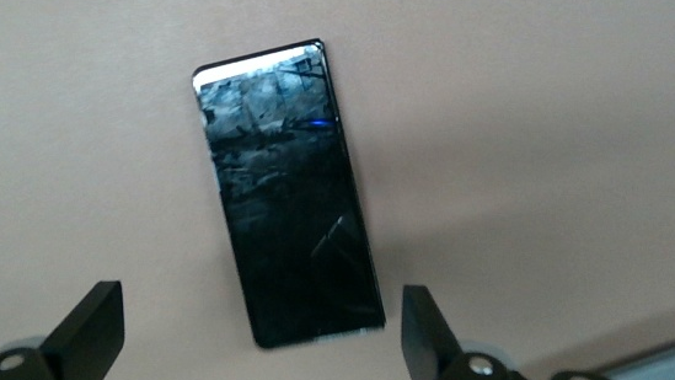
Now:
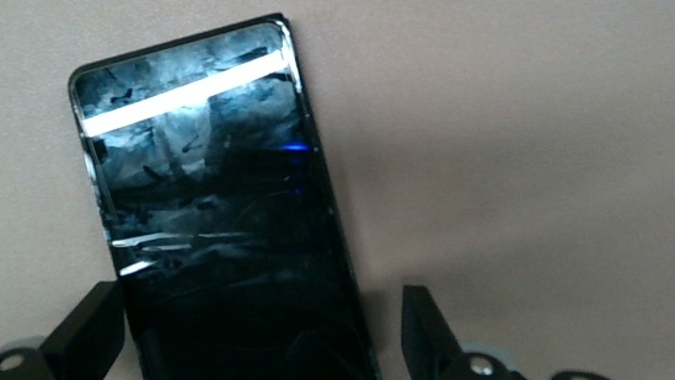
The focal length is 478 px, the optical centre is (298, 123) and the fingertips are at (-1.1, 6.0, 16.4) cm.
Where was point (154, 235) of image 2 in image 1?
[242, 167]
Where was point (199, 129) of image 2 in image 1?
[269, 105]
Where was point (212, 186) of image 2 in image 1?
[276, 138]
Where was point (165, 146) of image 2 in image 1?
[249, 114]
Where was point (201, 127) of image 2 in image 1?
[270, 104]
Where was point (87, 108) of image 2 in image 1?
[204, 91]
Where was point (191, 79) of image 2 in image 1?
[265, 76]
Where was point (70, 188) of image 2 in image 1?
[190, 140]
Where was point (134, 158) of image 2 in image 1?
[231, 121]
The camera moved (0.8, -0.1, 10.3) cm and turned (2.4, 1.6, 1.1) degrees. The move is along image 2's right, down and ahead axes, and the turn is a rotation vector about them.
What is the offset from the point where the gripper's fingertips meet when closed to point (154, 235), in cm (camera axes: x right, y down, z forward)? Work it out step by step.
Same point in image 1: (242, 167)
Lens distortion: small
Without the rotation = (242, 167) rotated by (-2.4, -1.6, -1.1) degrees = (229, 189)
Parallax in x = 229 - 154 = 75 px
Pixels from centre = 229 - 298 = -69 px
Depth = (focal length * move right - pixels from centre * move ahead) / parallax = (478 * 0.8 - (-69) * 10.3) / 75 = (382.4 - (-710.7)) / 75 = 1093.1 / 75 = 14.6 cm
Right of the camera = (x - centre x) * depth / focal length = (154 - 298) * 14.6 / 478 = -4.4 cm
Down from the camera = (y - centre y) * depth / focal length = (235 - 123) * 14.6 / 478 = 3.4 cm
From the fingertips = (right, down, depth) - fingertips = (-4.4, 3.4, 14.6) - (-1.1, 6.0, 16.4) = (-3.3, -2.6, -1.8) cm
Between the fingers? no
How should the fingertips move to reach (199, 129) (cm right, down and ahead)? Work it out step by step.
Same point in image 1: (269, 105)
Lens distortion: small
Without the rotation = (269, 105) rotated by (-2.4, -1.6, -1.1) degrees = (255, 126)
Parallax in x = 255 - 199 = 56 px
Pixels from centre = 255 - 298 = -43 px
Depth = (focal length * move right - pixels from centre * move ahead) / parallax = (478 * 0.8 - (-43) * 10.3) / 56 = (382.4 - (-442.9)) / 56 = 825.3 / 56 = 14.7 cm
Right of the camera = (x - centre x) * depth / focal length = (199 - 298) * 14.7 / 478 = -3.0 cm
Down from the camera = (y - centre y) * depth / focal length = (129 - 123) * 14.7 / 478 = 0.2 cm
From the fingertips = (right, down, depth) - fingertips = (-3.0, 0.2, 14.7) - (-1.1, 6.0, 16.4) = (-1.9, -5.8, -1.7) cm
Between the fingers? no
